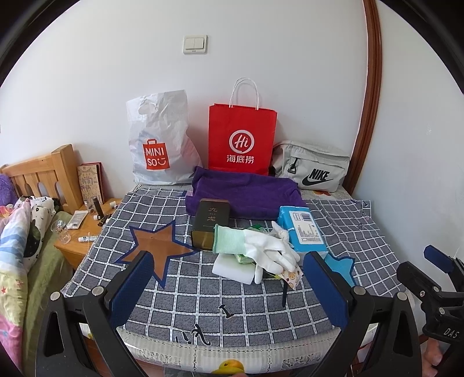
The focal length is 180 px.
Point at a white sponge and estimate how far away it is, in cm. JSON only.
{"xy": [232, 268], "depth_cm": 32.9}
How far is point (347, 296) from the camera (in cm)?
6.0
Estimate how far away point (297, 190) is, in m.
0.594
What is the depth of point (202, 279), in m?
0.330
